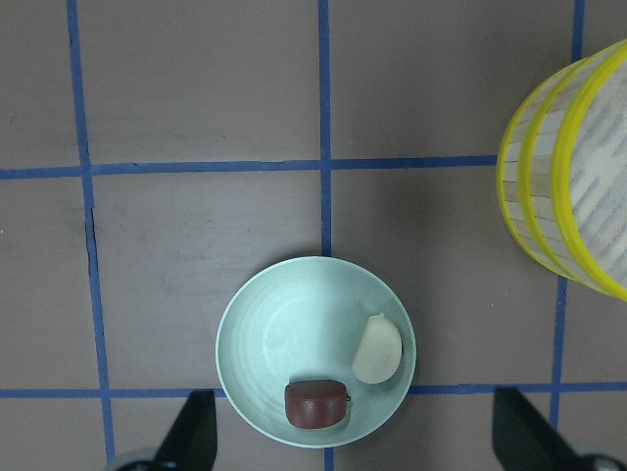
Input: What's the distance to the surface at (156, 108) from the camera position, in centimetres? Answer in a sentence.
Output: The camera is separated from the surface at (156, 108) by 44.4 centimetres.
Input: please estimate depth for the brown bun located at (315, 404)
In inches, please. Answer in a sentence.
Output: Seen from the camera, the brown bun located at (315, 404) lies at a depth of 17.3 inches.
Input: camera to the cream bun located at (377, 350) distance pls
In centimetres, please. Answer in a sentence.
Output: The z-distance from the camera to the cream bun located at (377, 350) is 43.4 centimetres.
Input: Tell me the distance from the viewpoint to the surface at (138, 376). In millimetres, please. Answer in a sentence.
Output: The range from the camera to the surface at (138, 376) is 484 millimetres.
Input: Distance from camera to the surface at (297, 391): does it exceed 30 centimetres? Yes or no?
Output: Yes
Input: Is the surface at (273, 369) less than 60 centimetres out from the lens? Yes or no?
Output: Yes
